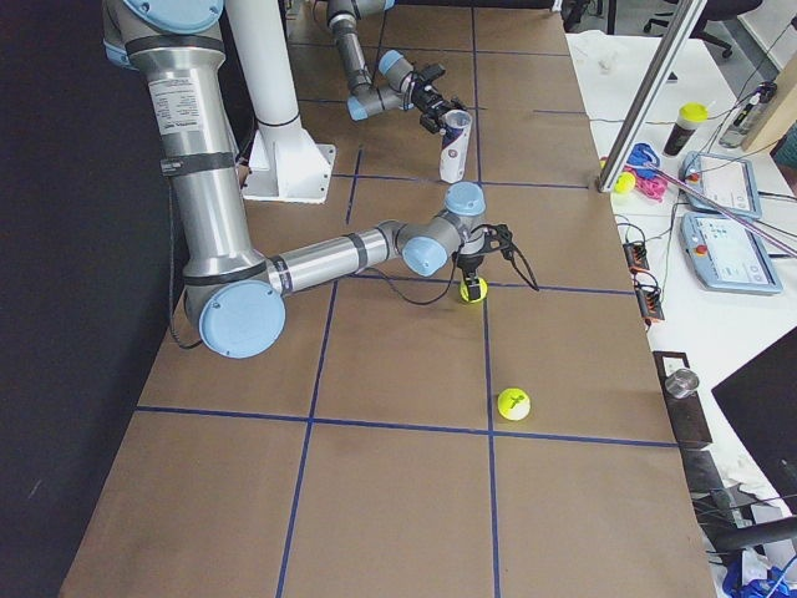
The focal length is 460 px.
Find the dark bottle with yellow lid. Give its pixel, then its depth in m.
(690, 115), 1.564 m
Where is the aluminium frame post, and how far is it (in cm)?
(684, 20), 101.7 cm
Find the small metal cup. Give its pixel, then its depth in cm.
(680, 384), 108.0 cm
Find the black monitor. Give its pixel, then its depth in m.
(761, 396), 0.878 m
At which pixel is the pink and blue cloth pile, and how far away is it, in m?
(644, 161), 1.643 m
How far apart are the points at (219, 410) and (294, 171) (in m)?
0.748
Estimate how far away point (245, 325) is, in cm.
64.2
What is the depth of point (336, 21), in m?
1.515
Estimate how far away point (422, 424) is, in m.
1.015
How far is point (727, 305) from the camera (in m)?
1.316
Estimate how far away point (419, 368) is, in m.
1.093
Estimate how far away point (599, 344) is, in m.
1.129
